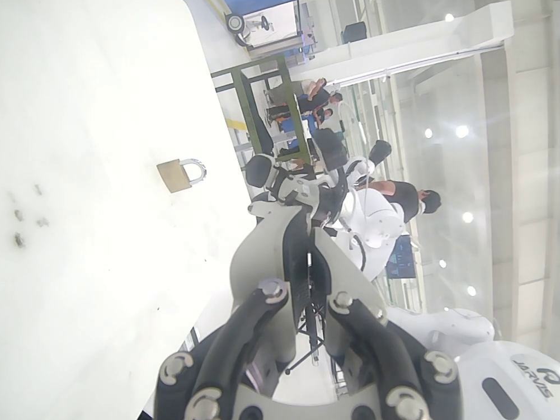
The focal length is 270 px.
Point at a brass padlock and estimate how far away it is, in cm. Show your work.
Location: (173, 173)
Opposite edges: (179, 159), (187, 188)
Apparent size = √((187 − 179)² + (188 − 159)²) = 30 px
True size ≈ 4.2 cm
Depth = focal length × true size / apparent size = 270 × 4.2 / 30 = 37.8 cm
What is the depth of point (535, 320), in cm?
404.0
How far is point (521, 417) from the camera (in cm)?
33.1
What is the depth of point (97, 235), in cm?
25.0
